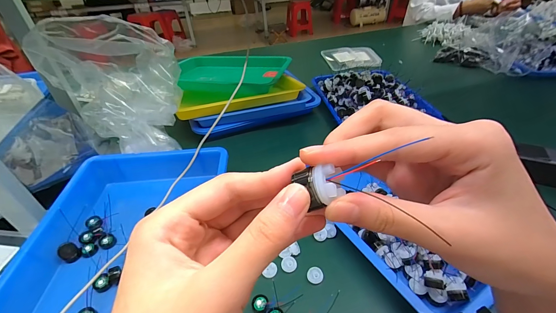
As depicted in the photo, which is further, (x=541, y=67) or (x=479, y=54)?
(x=479, y=54)

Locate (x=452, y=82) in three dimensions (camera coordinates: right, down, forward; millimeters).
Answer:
(636, -270, 963)

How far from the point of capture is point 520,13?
0.793 meters

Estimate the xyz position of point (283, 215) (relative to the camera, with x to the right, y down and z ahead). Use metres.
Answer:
(0.002, 0.025, 0.114)

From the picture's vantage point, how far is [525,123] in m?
0.895

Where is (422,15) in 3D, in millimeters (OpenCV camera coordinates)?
(730, -713, 1333)

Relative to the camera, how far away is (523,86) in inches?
32.36

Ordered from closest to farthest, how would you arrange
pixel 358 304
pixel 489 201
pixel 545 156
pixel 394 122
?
1. pixel 489 201
2. pixel 394 122
3. pixel 358 304
4. pixel 545 156

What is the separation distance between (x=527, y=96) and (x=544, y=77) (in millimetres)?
65

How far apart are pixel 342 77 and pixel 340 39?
73.0 cm

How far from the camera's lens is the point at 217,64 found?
0.854 m

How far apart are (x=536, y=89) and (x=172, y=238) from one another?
1108mm

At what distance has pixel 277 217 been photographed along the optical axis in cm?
11.3

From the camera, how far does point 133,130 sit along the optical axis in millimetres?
483

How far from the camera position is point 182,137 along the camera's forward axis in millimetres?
777

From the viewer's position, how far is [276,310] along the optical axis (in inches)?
12.95

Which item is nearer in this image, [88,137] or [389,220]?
[389,220]

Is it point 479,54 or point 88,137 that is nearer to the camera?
point 88,137

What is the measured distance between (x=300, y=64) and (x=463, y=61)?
81.8cm

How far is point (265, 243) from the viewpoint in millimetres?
107

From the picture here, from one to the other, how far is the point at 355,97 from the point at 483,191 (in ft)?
1.788

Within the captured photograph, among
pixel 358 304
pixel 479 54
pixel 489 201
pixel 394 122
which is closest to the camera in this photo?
pixel 489 201

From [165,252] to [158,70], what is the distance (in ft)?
1.412
